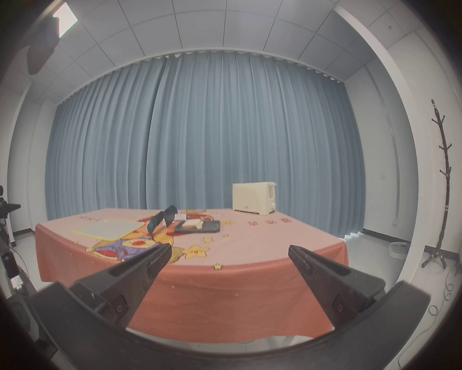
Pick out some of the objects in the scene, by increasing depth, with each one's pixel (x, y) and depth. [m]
- bread slice: [195, 223], 0.408 m
- dark gray tray: [208, 226], 0.424 m
- cream toaster: [259, 198], 0.612 m
- blue curtain: [179, 130], 1.236 m

